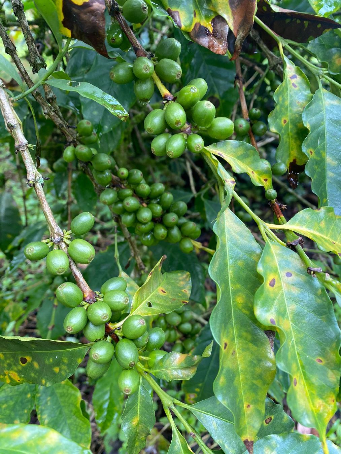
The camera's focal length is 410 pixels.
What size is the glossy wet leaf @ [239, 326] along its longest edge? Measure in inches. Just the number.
4.8
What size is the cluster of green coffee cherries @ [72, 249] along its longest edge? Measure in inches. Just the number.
1.7
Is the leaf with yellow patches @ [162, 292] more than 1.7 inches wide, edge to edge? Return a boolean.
False
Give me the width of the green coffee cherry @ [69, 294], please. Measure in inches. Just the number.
0.5
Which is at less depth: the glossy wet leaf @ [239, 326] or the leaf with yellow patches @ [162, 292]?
glossy wet leaf
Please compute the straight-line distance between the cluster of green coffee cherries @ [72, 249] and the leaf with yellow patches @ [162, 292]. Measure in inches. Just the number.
2.7
